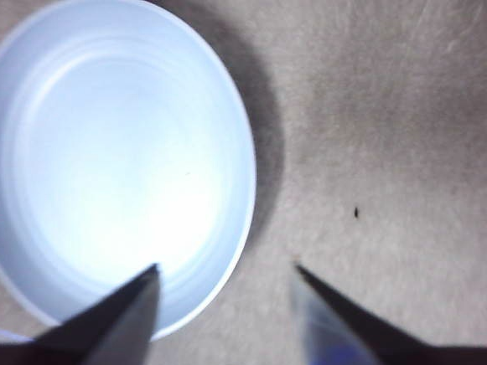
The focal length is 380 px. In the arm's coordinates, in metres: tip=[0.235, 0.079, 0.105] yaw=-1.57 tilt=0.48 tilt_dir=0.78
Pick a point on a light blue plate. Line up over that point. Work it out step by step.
Light blue plate: pixel (110, 159)
Going straight down, the gripper lands at: (284, 246)
Error right in the image ~ -0.114 m
Error up in the image ~ 0.050 m
Image right, in the arm's axes = (cos(yaw), sin(yaw)) = (cos(-1.57), sin(-1.57)) = (0.001, -1.000)
Image up, in the arm's axes = (-sin(yaw), cos(yaw)) = (1.000, 0.001)
Move = error right * image right + error up * image up = -0.114 * (0.001, -1.000) + 0.050 * (1.000, 0.001) = (0.050, 0.114) m
Target = tip + move = (0.235, 0.079) + (0.050, 0.114) = (0.285, 0.193) m
Distance to move = sqrt(0.050**2 + 0.114**2) = 0.124 m
Already lined up (within 0.02 m)? 0.124 >= 0.02, so no
